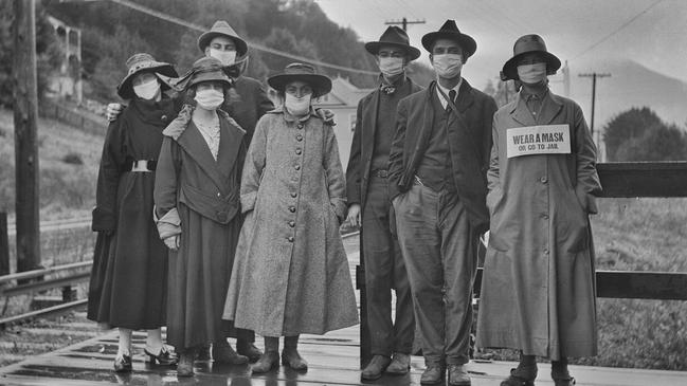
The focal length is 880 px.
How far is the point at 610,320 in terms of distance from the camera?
9711 millimetres

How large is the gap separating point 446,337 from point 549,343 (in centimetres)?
62

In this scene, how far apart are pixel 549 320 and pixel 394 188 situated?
3.69 ft

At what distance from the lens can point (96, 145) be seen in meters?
18.4

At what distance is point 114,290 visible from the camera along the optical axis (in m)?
5.50

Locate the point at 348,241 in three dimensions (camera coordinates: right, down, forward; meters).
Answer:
(0.10, 0.92, 16.69)

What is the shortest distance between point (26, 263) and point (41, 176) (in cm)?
616

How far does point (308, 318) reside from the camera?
532 centimetres

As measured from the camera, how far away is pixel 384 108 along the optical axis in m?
5.30

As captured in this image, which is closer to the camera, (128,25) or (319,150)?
(319,150)

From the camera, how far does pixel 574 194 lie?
4.69m

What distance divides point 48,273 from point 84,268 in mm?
2457

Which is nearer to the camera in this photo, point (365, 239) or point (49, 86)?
point (365, 239)

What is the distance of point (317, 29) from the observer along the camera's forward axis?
52.7ft

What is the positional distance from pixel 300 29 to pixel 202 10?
9.04ft

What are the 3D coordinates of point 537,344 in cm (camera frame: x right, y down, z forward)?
(103, 80, 466)

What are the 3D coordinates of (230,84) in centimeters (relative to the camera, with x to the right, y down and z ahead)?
(-70, -68, 547)

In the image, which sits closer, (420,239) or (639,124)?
(420,239)

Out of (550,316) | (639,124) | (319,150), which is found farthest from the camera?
(639,124)

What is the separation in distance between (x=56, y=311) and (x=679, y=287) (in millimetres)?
7419

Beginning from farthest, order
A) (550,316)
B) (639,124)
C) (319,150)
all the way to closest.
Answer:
(639,124) → (319,150) → (550,316)

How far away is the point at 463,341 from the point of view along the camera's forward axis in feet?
16.0

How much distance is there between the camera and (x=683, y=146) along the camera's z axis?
47.1 feet
